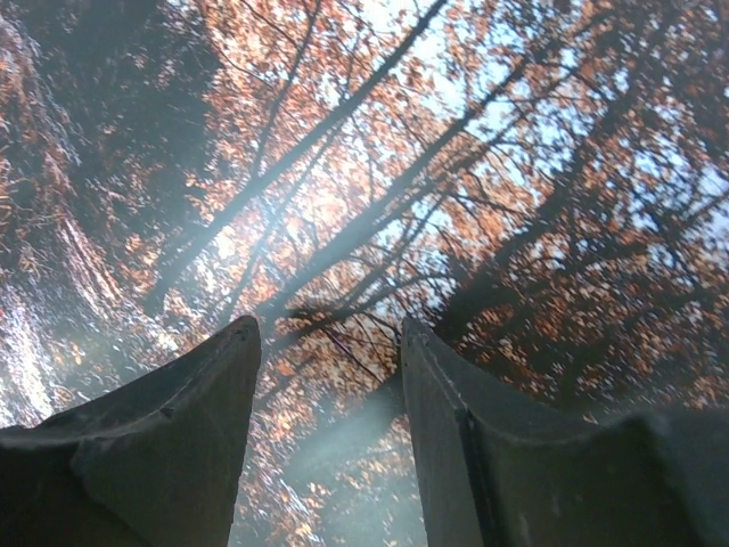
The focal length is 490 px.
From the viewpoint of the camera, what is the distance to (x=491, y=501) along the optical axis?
0.06 meters

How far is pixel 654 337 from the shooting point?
0.13m

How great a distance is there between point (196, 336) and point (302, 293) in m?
0.04

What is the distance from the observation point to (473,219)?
0.470 feet

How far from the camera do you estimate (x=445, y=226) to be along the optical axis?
0.478 feet

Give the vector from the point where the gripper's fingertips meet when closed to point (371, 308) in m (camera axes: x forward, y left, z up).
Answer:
(0.005, -0.013, 0.006)

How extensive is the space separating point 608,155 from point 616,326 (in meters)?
0.05

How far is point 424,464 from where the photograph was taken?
4.37 inches

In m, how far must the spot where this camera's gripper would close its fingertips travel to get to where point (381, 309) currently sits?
0.02

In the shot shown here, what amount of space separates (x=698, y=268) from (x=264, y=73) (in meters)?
0.14

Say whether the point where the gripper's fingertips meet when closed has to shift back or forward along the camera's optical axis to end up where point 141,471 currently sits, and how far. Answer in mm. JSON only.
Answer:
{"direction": "back", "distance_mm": 86}

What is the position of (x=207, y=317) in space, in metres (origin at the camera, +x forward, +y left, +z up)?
(0.170, 0.055, -0.015)

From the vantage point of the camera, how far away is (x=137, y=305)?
17.7 cm

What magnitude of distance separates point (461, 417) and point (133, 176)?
0.15 metres

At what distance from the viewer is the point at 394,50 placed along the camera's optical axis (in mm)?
144

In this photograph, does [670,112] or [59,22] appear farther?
[59,22]

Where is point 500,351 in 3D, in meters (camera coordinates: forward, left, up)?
(0.145, -0.040, -0.023)

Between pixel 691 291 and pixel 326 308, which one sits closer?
pixel 691 291

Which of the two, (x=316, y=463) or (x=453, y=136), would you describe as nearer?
(x=453, y=136)

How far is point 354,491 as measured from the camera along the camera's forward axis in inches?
6.42

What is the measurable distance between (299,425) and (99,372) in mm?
84

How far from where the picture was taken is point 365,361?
0.16 meters

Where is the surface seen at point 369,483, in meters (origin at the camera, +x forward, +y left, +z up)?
(0.161, -0.002, -0.069)

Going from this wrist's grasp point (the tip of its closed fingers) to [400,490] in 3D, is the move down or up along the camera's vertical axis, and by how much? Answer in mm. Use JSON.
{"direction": "down", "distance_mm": 53}

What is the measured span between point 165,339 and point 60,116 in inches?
3.59
